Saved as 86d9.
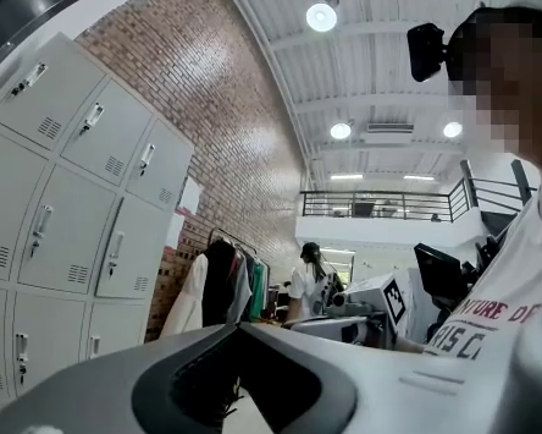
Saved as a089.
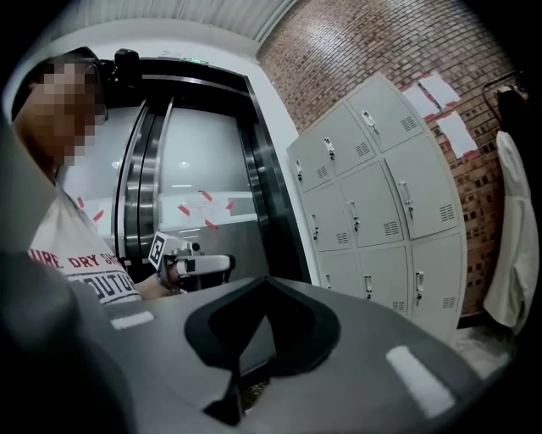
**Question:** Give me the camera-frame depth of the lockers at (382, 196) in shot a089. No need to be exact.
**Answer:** Somewhere near 54cm.

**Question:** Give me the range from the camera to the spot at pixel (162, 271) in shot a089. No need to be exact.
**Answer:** Somewhere near 17cm.

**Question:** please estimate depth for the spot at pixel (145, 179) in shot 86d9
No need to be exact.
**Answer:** Roughly 73cm.

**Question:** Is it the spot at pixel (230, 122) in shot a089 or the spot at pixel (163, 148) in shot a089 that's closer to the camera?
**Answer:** the spot at pixel (163, 148) in shot a089

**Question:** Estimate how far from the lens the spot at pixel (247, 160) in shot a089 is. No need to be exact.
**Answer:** 110cm.

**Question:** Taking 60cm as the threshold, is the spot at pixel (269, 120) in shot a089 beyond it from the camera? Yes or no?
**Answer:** yes

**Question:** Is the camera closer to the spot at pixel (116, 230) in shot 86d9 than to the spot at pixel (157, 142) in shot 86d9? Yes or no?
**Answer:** yes

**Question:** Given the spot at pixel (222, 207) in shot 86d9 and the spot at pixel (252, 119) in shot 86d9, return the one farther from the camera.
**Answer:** That would be the spot at pixel (252, 119) in shot 86d9.

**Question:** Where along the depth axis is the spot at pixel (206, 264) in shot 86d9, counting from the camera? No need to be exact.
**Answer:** I'd say 136cm.

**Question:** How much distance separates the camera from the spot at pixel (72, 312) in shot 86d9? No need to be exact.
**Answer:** Roughly 37cm.

